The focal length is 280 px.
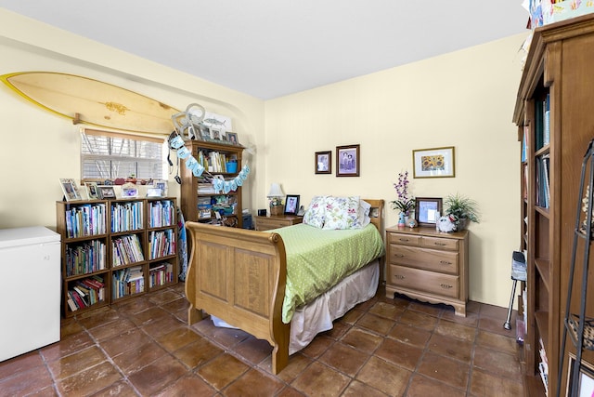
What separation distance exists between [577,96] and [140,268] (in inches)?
145

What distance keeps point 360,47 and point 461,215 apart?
6.57ft

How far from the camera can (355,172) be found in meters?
3.62

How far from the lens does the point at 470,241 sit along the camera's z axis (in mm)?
2898

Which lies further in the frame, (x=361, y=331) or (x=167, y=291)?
(x=167, y=291)

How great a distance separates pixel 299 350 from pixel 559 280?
165 centimetres

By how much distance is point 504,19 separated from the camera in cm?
237

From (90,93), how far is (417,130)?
3.53 metres

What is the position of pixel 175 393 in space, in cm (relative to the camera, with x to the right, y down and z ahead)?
(-72, 115, 164)

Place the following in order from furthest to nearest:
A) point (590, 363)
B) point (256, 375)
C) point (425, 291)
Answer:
point (425, 291) > point (256, 375) > point (590, 363)

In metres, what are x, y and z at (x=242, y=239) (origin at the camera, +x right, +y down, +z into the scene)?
(-0.40, 0.30, 2.02)

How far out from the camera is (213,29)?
2.54 meters

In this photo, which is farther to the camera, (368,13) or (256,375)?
(368,13)

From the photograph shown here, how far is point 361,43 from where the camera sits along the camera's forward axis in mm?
2771

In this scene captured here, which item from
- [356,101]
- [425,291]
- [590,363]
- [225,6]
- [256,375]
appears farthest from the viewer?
[356,101]

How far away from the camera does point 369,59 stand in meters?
3.13

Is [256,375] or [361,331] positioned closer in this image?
[256,375]

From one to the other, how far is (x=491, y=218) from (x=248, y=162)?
10.8 feet

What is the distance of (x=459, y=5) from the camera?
7.15ft

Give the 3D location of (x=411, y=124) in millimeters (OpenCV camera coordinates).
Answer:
(1329, -861, 3221)

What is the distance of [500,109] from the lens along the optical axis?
8.89ft

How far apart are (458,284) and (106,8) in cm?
385

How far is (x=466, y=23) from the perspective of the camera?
2.43 m
